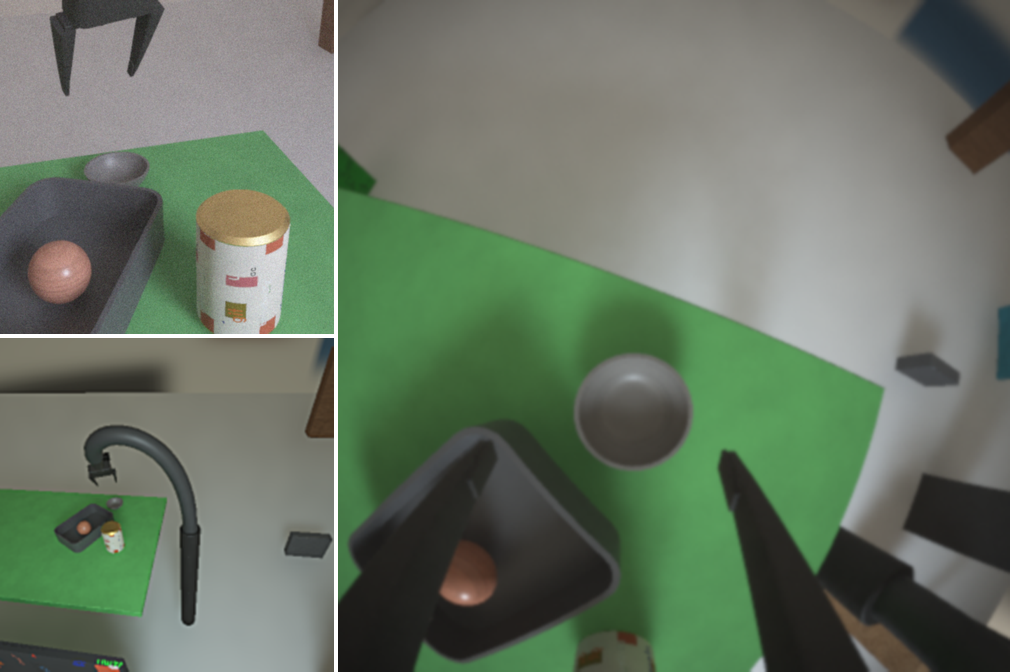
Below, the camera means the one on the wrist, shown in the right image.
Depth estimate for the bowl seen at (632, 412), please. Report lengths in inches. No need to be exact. Its depth is about 9 in.
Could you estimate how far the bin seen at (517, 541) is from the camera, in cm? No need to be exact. Around 20 cm.
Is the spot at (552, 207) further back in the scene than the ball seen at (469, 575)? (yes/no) Yes
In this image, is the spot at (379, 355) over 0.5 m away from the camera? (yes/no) No
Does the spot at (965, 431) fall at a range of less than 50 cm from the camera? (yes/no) No
